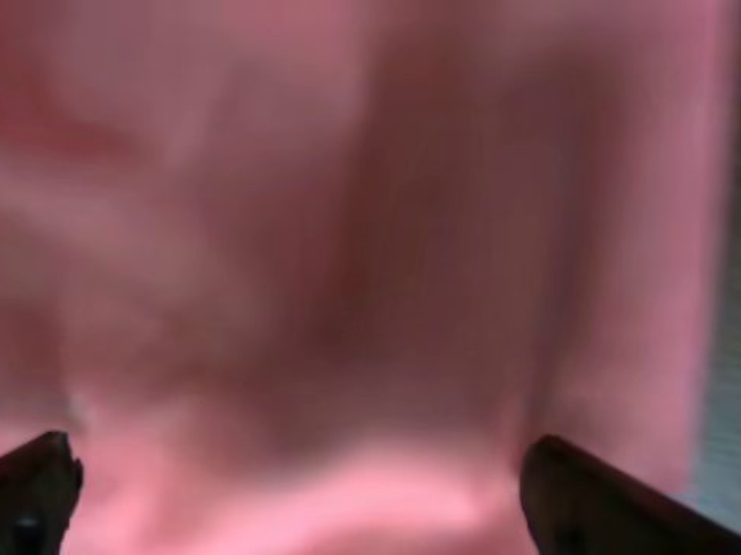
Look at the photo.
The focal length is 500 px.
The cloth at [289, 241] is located 4.1cm from the end effector's fingertips.
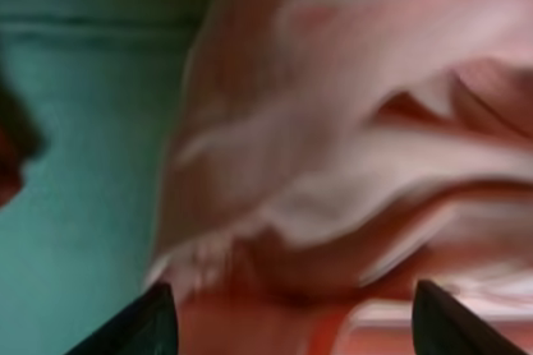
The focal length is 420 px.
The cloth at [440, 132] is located 5.0cm from the end effector's fingertips.
